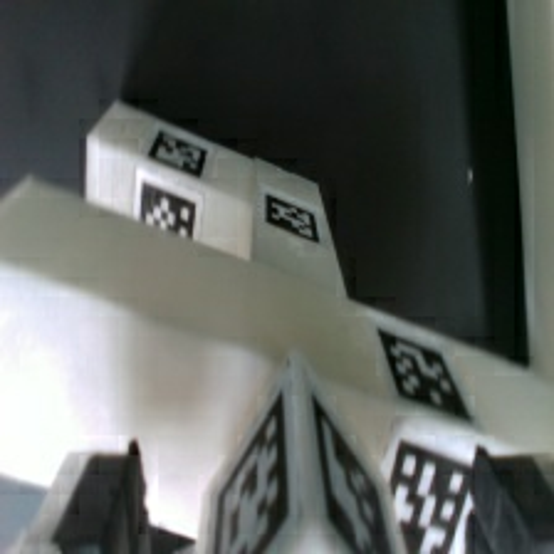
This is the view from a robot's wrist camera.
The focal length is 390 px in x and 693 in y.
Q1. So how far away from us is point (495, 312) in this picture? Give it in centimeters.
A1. About 19.8 centimeters

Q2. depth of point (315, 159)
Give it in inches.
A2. About 7.0 inches

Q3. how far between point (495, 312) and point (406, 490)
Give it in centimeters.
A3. About 13.1 centimeters

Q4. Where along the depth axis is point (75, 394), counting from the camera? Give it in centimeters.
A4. About 8.4 centimeters

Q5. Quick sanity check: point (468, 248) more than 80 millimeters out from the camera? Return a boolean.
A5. True

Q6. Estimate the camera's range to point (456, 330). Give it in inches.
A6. About 7.9 inches

